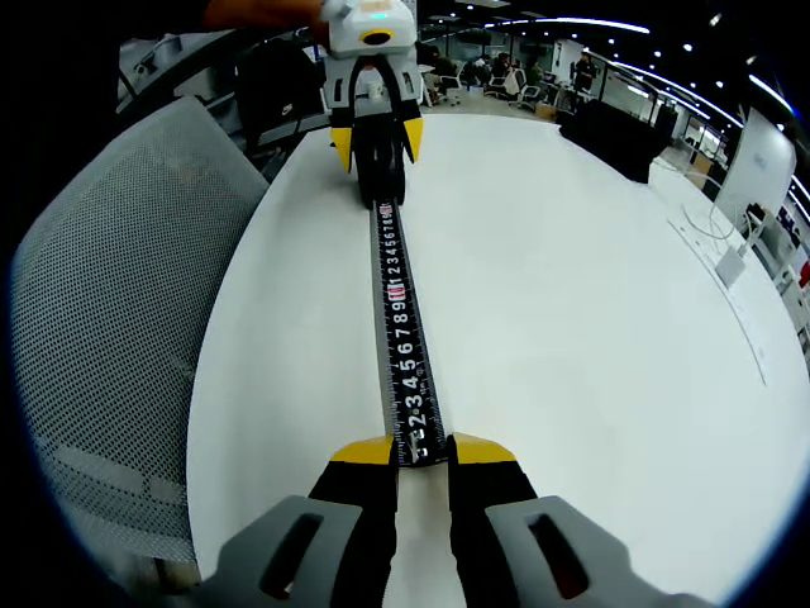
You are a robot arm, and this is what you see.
- grip width for the numbered blade located at 418,424: 2.5 centimeters
